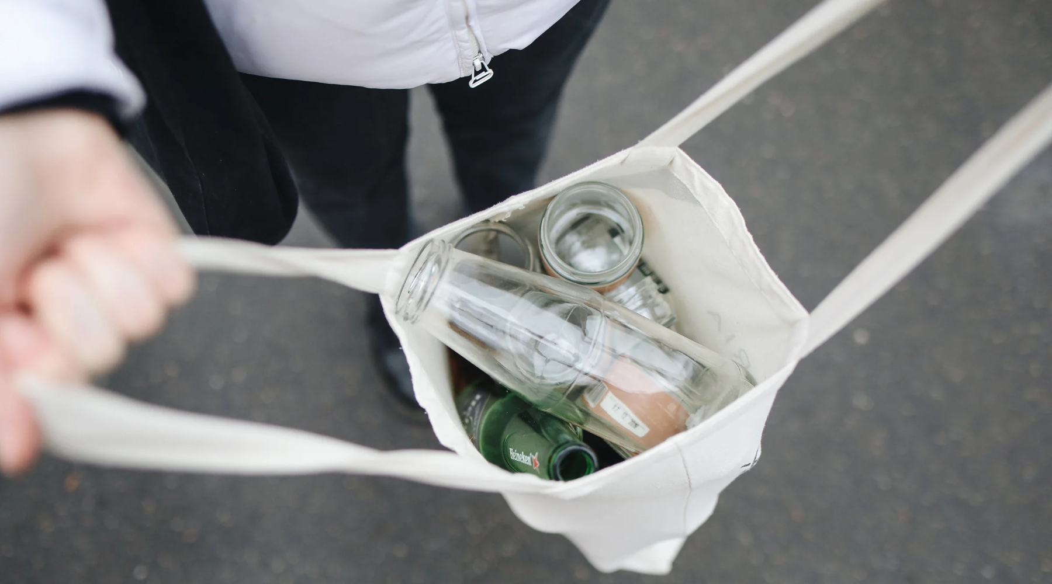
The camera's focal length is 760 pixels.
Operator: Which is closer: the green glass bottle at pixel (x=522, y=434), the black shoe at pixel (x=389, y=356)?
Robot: the green glass bottle
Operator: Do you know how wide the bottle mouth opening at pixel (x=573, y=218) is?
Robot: 7.4 cm
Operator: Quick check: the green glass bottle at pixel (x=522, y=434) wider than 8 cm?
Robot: no
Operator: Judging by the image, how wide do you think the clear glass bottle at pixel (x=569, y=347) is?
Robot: 8.2 cm
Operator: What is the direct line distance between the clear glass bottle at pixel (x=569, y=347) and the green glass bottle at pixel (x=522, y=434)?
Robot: 10.2 cm
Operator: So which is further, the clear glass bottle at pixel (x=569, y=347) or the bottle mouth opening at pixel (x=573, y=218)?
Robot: the bottle mouth opening
